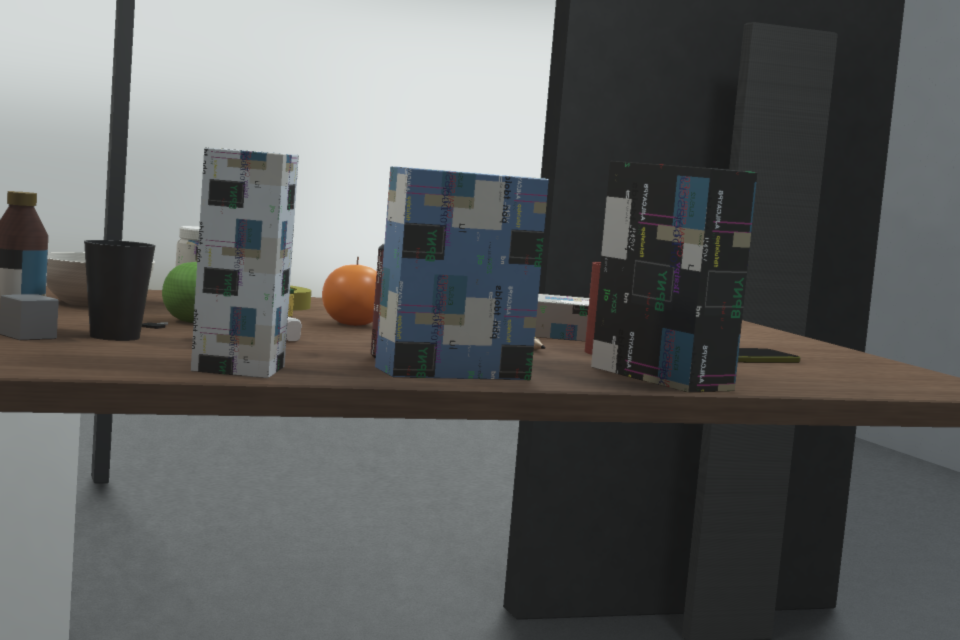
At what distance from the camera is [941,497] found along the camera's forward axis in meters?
4.824

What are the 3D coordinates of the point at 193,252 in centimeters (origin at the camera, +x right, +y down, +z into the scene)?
(-36.8, -8.7, 183.0)

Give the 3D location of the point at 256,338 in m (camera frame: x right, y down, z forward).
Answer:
(-0.209, 0.017, 1.331)

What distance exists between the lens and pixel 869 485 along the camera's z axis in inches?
193.82

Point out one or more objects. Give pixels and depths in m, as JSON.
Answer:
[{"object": "bottle", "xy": [22, 247], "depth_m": 1.482}]

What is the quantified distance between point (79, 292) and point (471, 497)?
8.702 feet

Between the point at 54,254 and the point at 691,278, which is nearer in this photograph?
the point at 691,278

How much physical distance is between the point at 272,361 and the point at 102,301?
246 millimetres

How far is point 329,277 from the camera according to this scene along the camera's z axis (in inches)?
69.64

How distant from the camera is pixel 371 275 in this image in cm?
176.2

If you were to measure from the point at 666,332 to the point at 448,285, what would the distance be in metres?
0.243

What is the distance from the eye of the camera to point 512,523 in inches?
126.06

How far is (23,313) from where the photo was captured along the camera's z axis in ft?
4.714

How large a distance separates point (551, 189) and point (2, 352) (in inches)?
72.44

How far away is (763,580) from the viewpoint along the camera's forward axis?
314.2 centimetres

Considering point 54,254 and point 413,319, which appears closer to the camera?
point 413,319

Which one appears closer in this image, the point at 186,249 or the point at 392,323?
the point at 392,323

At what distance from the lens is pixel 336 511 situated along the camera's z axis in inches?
156.45
